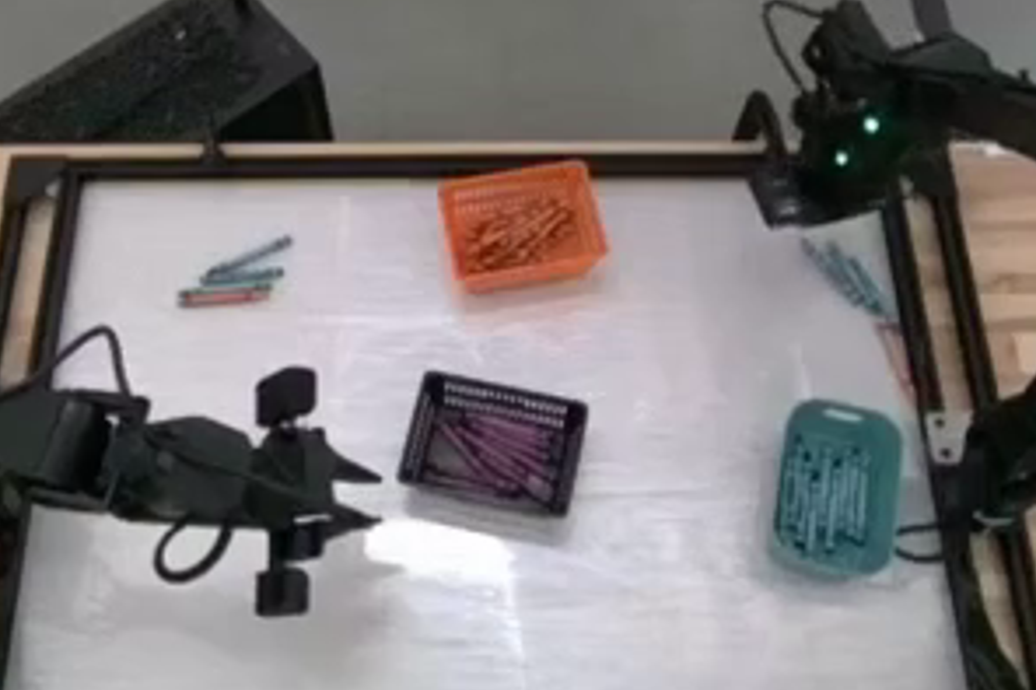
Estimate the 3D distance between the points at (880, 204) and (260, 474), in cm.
63.5
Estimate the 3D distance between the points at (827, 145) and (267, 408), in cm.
55.1
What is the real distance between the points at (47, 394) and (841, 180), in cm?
69.1
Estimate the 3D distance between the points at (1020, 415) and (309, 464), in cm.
56.1
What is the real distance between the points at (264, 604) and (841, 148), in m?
0.622
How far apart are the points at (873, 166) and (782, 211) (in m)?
0.086
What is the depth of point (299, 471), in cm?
76.6
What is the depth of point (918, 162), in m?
1.034
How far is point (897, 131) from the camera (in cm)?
91.5
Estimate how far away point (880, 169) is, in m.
0.967
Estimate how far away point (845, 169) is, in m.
0.989
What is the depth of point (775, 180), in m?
1.014
